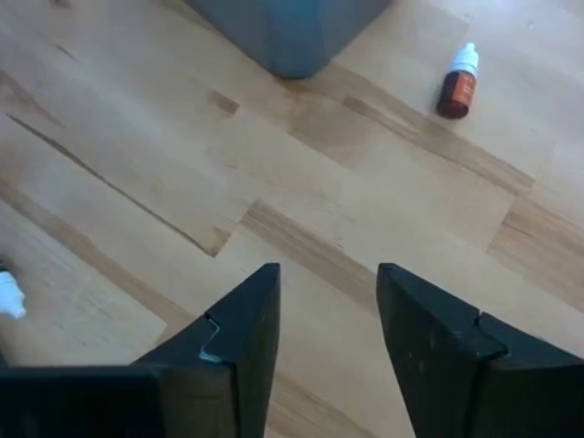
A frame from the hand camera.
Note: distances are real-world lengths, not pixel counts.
> Tell me how far it is between point (543, 344) and point (13, 299).
9.7 inches.
> Tell me how far it is between point (442, 195) and point (247, 330).
7.6 inches.
> Tell me how far it is between point (369, 320) and point (295, 113).
5.2 inches.
> point (295, 113) vs point (543, 344), which is further away
Point (295, 113).
> How far is point (369, 320) from me, looking through this camera?
8.6 inches.
> How far does the camera sit from point (442, 195)?
9.2 inches.
> For this image, determine the depth of point (247, 330).
2.7 inches.
